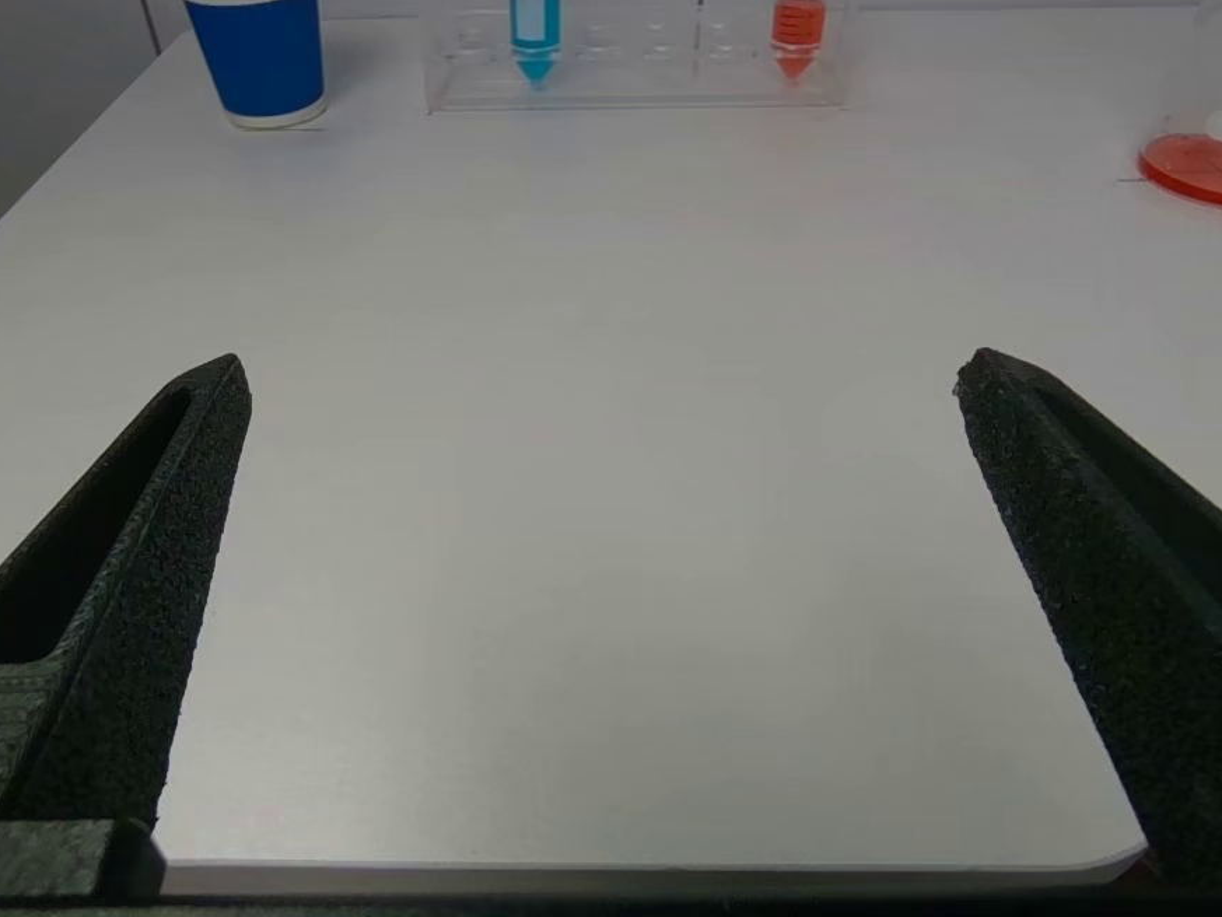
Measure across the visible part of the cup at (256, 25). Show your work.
True size ≈ 6.5 cm
Edge pixels: (195, 29), (320, 22)
Size in the image = √((320 − 195)² + (29 − 22)²) = 125 px
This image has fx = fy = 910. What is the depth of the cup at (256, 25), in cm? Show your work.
Distance from the camera = focal length × true size / size in the image = 910 × 6.5 / 125 = 47.3 cm
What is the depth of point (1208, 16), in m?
0.408
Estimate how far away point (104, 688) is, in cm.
7.8
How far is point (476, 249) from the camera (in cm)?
41.0
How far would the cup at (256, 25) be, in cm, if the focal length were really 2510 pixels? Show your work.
Distance from the camera = focal length × true size / size in the image = 2510 × 6.5 / 125 = 130.5 cm
